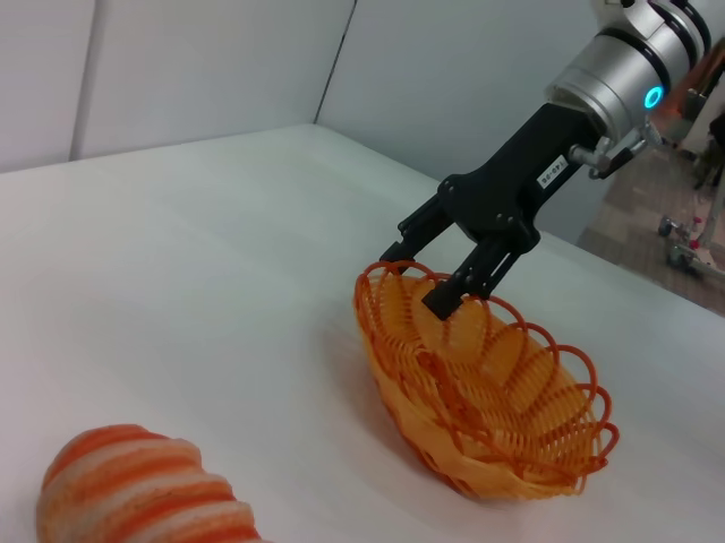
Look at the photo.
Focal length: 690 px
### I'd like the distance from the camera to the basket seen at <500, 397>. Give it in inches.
16.0 in

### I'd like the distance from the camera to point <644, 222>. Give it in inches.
136.1 in

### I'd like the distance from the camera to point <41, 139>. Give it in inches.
18.6 in

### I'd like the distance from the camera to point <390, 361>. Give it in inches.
13.6 in

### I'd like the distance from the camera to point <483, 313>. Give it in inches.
16.9 in

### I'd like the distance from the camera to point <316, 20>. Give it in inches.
28.4 in

